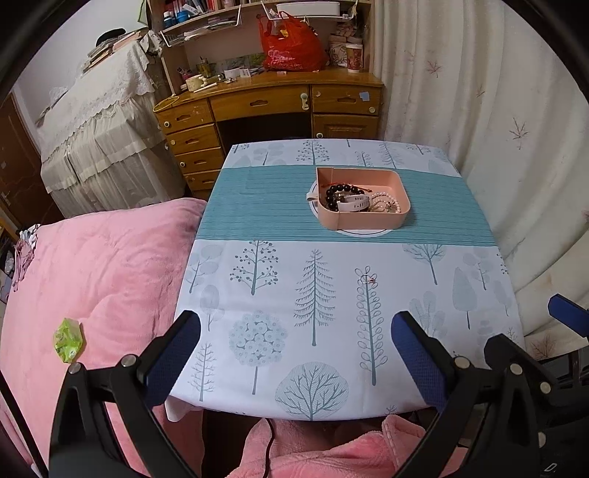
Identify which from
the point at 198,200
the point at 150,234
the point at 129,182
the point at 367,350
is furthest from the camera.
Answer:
the point at 129,182

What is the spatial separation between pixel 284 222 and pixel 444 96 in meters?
0.659

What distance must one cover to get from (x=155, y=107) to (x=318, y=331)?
1.346 meters

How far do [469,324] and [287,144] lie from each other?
614 mm

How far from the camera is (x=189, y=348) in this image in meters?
0.094

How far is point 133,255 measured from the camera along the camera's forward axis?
1.928 feet

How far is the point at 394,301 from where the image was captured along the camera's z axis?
329 mm

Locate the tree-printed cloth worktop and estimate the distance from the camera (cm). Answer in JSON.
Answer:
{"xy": [460, 279], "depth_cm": 33.1}

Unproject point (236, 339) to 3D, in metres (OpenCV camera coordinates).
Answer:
(-0.086, 0.137, 0.320)

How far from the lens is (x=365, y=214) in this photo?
14.66 inches

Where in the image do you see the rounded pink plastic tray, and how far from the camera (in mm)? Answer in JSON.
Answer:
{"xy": [363, 217], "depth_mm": 379}

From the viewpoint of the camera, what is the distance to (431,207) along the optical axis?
428 mm

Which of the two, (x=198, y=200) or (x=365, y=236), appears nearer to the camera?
(x=365, y=236)

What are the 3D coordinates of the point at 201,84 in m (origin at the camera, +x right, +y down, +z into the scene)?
(-0.486, -0.881, 0.897)

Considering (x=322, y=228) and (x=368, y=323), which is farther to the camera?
(x=322, y=228)

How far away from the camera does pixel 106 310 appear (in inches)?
19.39

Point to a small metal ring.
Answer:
(367, 280)

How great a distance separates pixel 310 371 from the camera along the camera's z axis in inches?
11.29

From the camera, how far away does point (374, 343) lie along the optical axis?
298mm

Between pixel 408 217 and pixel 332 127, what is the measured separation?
0.806 metres
